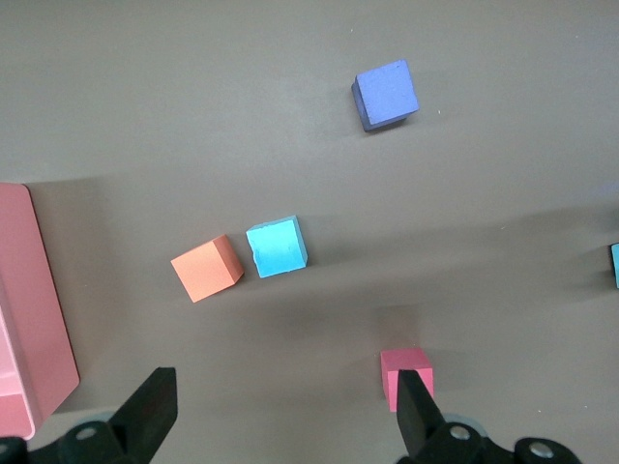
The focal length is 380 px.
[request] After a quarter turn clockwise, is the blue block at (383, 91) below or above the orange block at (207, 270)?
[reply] below
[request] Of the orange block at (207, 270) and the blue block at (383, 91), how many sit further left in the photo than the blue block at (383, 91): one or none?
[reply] one
